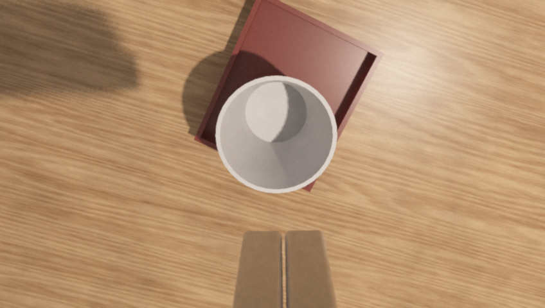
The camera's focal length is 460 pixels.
Distance of the cup located at (276, 134) from camera < 200 mm? True or false?
=> false
What distance separates the point at (526, 108) from the tray located at (295, 56)?
=> 213 mm
What's the z-distance of the tray located at (295, 56) from the camera?
=> 398 mm
distance from the point at (154, 305) to the cup located at (276, 134)?
=> 222 mm
how far away is the point at (433, 161) from the camera in this shot
=> 428 mm
Depth of the point at (154, 305) from the viewer?
=> 474 mm
Please compute the straight-line distance between the point at (358, 88) and the point at (461, 69).
=> 94 mm
distance the point at (283, 130) and the point at (329, 169)
=> 58 mm
